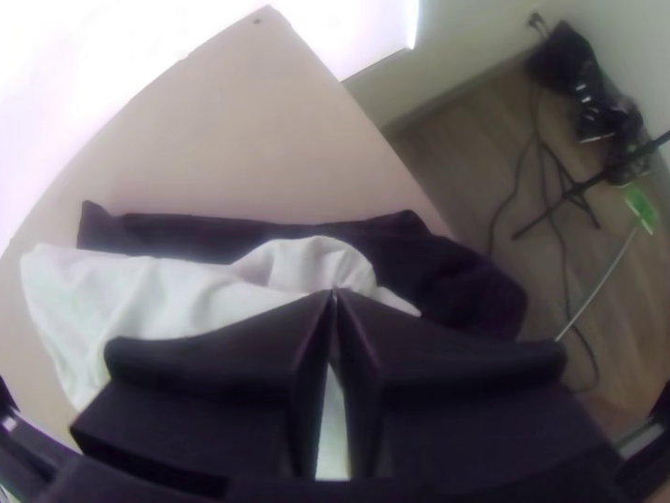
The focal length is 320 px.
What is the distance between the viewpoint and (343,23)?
0.48 meters

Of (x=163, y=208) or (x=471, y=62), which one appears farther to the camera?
(x=471, y=62)

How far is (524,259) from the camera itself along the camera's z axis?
1.03 m

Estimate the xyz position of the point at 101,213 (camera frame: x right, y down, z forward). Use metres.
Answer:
(-0.186, -0.024, 0.205)

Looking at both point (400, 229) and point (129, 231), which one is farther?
point (129, 231)

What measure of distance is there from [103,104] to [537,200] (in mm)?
1312

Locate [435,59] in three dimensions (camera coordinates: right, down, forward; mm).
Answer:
(287, -538, 756)

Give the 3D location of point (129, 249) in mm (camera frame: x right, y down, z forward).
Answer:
(-145, 2, 193)

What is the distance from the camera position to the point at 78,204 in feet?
0.84

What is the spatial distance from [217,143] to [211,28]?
23.6 centimetres

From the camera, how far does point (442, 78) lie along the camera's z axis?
0.89m

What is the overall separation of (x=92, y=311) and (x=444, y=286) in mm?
202

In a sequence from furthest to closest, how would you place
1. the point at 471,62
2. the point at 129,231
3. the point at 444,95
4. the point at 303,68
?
1. the point at 444,95
2. the point at 471,62
3. the point at 303,68
4. the point at 129,231

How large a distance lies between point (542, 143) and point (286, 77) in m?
1.23

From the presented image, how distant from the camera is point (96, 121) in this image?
342 millimetres

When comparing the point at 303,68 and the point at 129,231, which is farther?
the point at 303,68

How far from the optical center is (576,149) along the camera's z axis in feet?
3.32

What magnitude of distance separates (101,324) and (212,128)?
176 millimetres

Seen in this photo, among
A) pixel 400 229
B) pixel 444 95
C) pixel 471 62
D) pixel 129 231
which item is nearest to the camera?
pixel 400 229

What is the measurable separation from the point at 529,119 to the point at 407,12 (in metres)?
0.84

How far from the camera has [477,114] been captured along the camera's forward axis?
3.571 feet

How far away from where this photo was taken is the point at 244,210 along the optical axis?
22.5 centimetres

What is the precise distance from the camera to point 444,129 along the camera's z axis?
1104 millimetres
